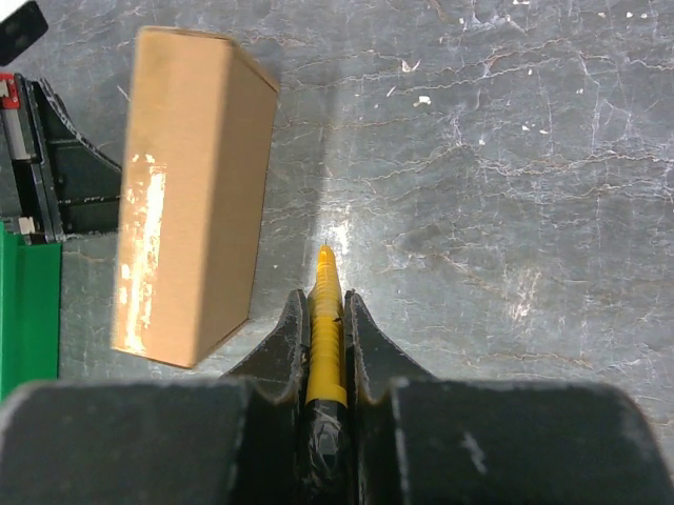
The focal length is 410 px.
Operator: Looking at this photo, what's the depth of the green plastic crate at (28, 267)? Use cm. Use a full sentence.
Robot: The green plastic crate at (28, 267) has a depth from the camera of 34 centimetres.
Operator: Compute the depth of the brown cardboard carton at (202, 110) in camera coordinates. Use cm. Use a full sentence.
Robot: The estimated depth of the brown cardboard carton at (202, 110) from the camera is 21 centimetres.
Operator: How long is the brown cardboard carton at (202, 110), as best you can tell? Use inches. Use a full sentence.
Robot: In the real world, the longest dimension of the brown cardboard carton at (202, 110) is about 7 inches.
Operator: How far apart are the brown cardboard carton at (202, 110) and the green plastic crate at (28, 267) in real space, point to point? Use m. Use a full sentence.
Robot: The direct distance between the brown cardboard carton at (202, 110) and the green plastic crate at (28, 267) works out to 0.24 metres.
